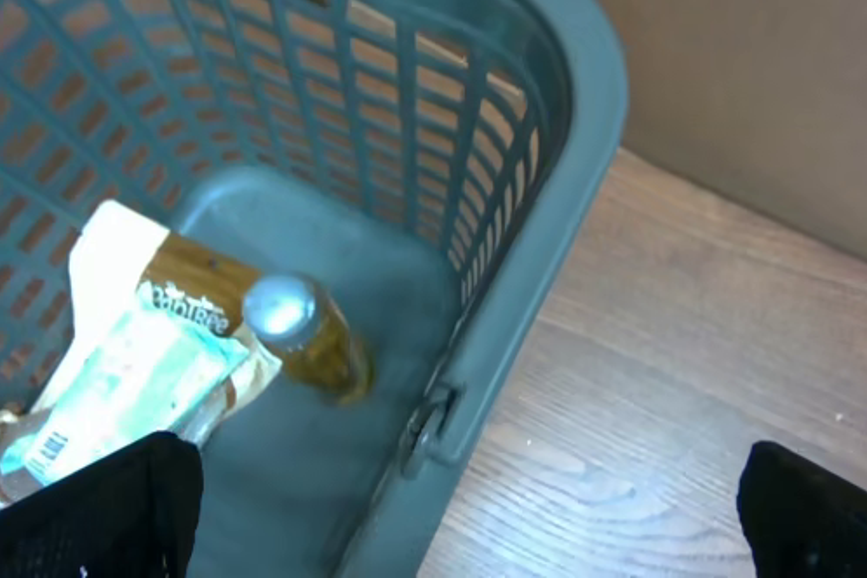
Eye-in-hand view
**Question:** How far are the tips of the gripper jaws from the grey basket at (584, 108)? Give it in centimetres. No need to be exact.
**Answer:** 13 cm

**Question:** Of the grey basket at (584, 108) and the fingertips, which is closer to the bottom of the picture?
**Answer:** The fingertips

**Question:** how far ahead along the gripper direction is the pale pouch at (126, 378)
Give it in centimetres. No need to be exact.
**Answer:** 20 cm

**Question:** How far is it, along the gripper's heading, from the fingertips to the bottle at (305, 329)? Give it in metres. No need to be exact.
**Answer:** 0.14 m

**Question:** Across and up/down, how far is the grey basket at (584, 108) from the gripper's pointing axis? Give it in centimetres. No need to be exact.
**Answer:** 4 cm to the right / 4 cm up

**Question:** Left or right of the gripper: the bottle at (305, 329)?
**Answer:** Left

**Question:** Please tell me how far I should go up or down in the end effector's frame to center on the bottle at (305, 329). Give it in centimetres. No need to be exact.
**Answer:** 6 cm down

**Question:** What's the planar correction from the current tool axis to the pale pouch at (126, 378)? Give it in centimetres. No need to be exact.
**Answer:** 20 cm to the left / 13 cm down

